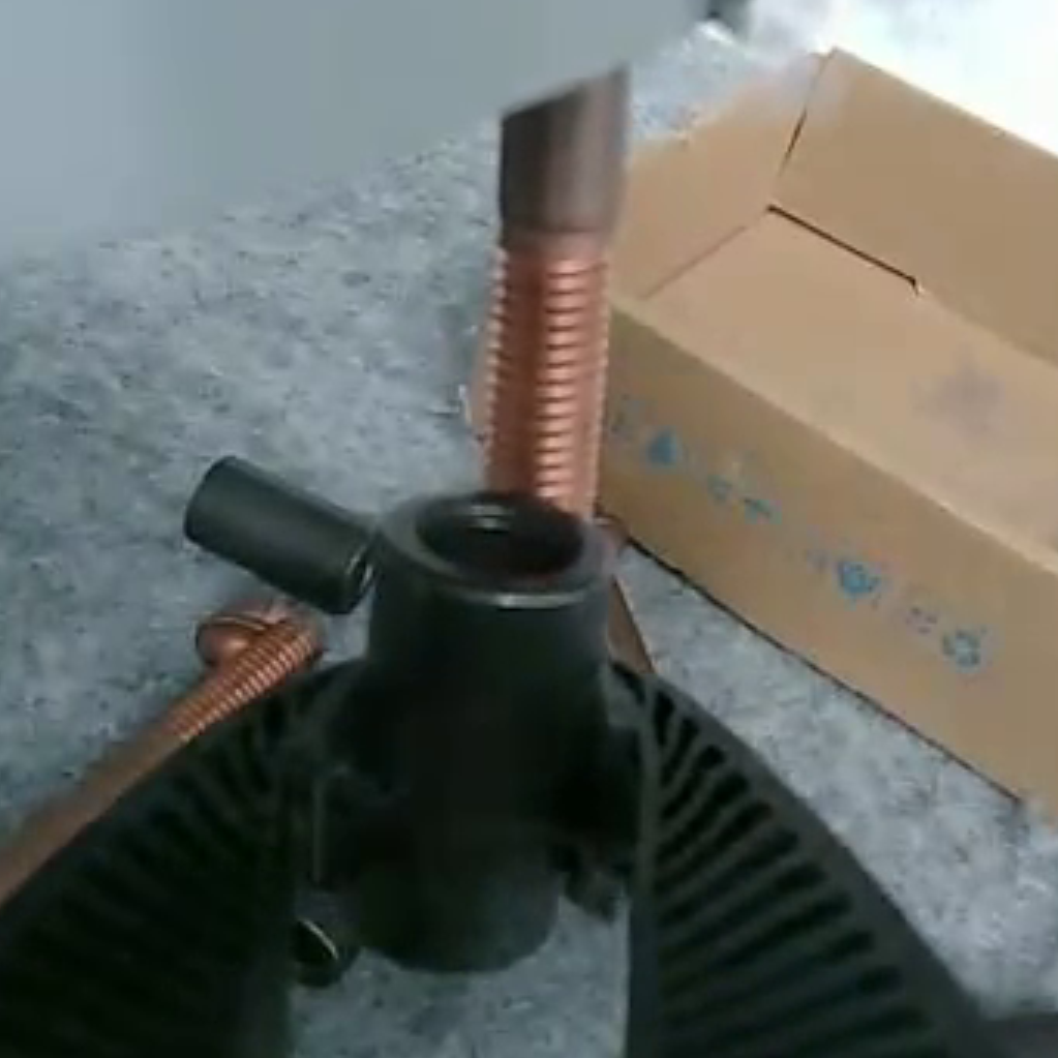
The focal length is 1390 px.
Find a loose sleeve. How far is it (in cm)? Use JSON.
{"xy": [277, 529], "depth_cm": 25.3}
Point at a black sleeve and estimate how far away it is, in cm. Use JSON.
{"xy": [473, 721], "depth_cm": 10.5}
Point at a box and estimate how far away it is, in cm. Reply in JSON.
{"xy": [975, 460], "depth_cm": 33.4}
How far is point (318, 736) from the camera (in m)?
0.109
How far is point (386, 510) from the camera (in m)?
0.281
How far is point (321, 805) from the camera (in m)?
0.106
